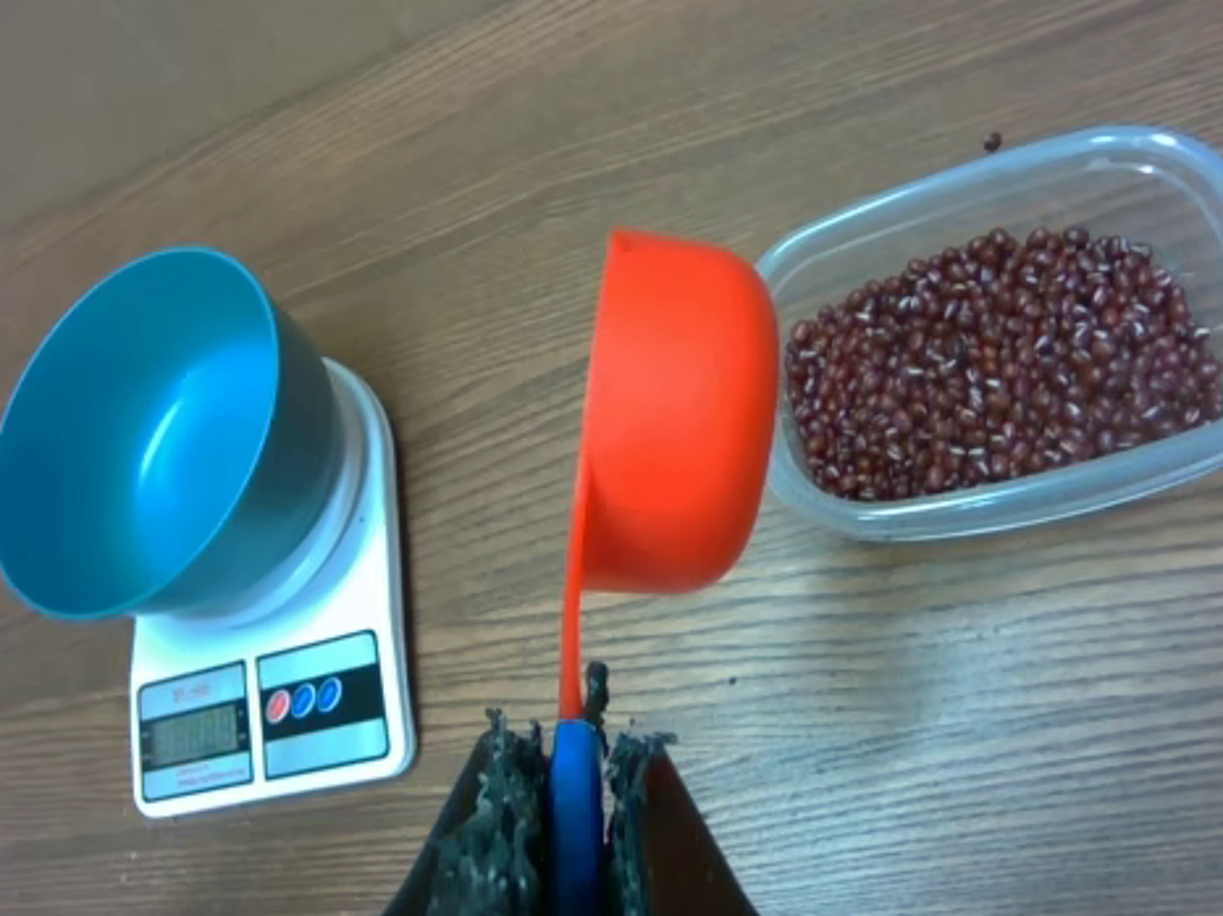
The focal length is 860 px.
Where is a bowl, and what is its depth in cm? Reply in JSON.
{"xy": [171, 437], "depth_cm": 43.7}
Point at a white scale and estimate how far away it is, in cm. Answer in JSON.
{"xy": [271, 678], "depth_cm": 39.2}
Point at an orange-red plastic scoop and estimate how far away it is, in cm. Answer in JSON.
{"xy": [678, 402], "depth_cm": 11.7}
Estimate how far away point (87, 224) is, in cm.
61.1
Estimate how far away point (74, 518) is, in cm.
40.6
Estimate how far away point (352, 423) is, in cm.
40.5
